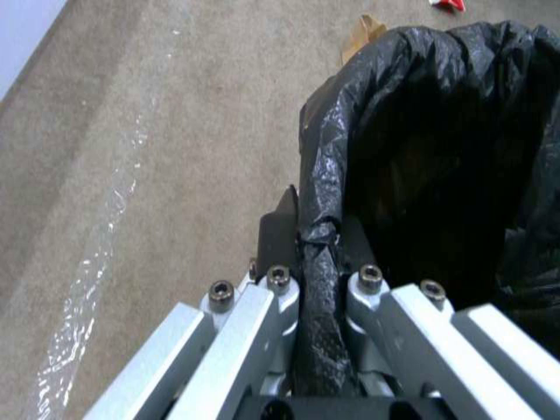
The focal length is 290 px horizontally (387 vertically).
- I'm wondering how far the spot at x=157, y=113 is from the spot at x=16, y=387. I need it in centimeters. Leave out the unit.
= 40.2
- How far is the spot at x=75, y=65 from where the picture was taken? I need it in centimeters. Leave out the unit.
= 58.9
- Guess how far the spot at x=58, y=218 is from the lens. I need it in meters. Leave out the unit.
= 0.475
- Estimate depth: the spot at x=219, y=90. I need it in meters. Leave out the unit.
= 0.640
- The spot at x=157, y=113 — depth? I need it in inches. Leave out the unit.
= 23.1
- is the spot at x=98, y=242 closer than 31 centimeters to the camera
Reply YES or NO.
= NO
